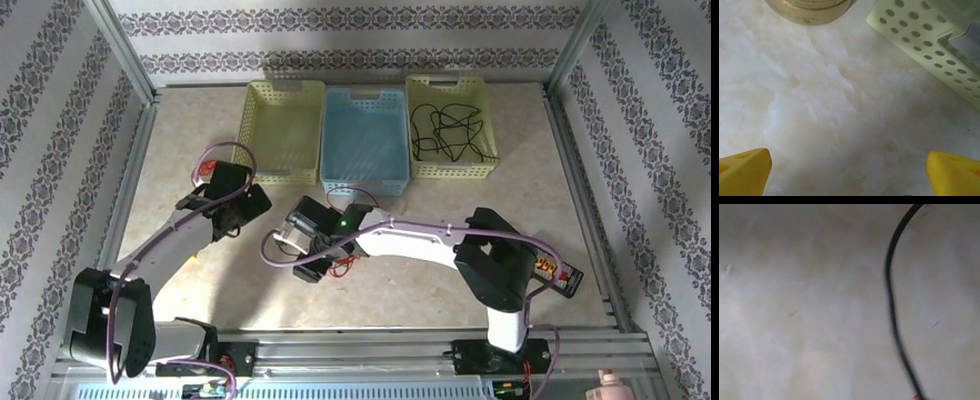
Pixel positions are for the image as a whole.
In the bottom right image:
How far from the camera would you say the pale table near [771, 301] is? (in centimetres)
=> About 15.0cm.
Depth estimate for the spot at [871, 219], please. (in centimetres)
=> About 14.8cm.
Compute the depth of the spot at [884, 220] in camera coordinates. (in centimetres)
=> About 14.7cm.
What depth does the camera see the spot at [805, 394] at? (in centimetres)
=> About 14.7cm.
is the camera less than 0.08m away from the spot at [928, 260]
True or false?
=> False.
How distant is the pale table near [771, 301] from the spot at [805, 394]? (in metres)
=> About 0.050m.
